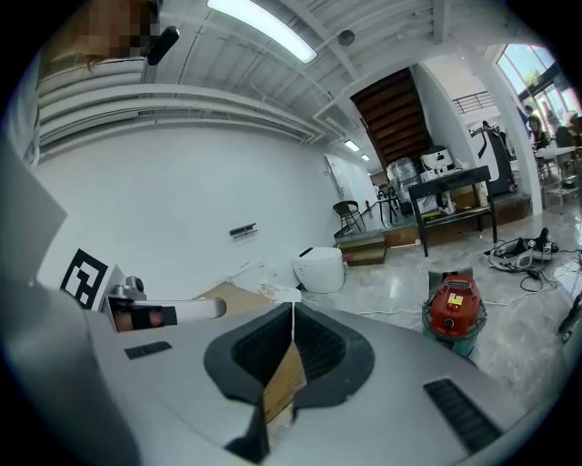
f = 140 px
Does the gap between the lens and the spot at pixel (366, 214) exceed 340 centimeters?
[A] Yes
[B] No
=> A
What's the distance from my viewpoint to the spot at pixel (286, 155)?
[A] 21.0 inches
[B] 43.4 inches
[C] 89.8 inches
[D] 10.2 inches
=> C
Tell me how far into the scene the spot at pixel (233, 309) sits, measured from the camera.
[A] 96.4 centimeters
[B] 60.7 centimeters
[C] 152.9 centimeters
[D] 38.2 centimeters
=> B
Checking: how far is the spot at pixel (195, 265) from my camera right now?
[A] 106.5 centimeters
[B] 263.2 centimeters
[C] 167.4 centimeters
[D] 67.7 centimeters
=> A
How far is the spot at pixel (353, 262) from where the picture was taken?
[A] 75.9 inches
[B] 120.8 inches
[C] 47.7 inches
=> A
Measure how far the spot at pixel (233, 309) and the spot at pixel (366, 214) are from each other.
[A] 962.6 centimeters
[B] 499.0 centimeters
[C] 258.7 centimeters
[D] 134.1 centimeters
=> B
